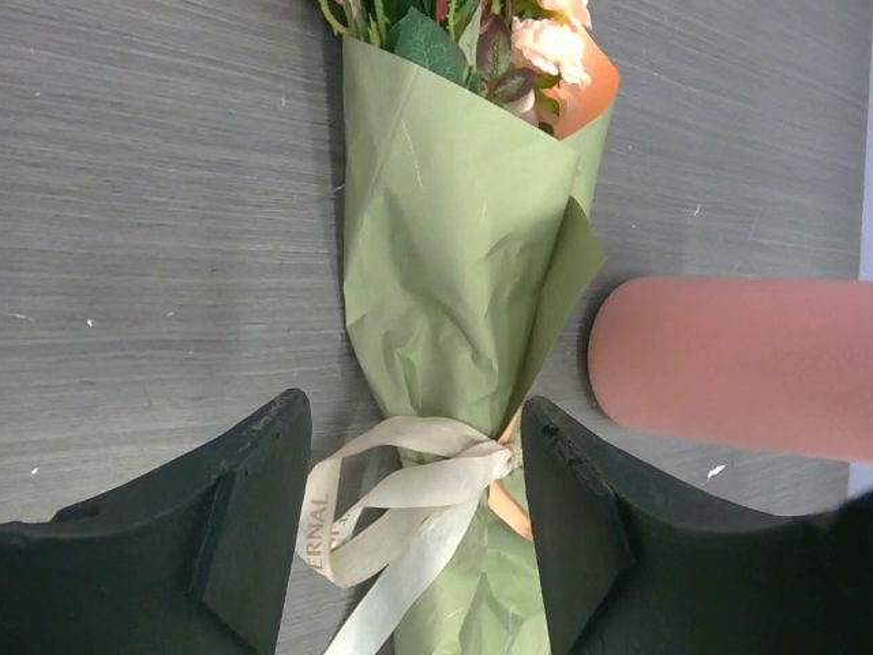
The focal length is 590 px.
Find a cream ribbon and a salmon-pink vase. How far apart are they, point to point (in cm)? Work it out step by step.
Cream ribbon: at (428, 494), depth ≈ 32.5 cm
Salmon-pink vase: at (810, 367), depth ≈ 32.3 cm
Difference in the image plane ≈ 22.2 cm
Depth difference = 32.5 - 32.3 = 0.2 cm
Straight-line distance = √(difference in the image plane² + depth difference²) = √(22.2² + 0.2²) = 22.2 cm
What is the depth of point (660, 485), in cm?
8.5
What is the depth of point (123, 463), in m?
0.29
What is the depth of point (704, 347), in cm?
37.3
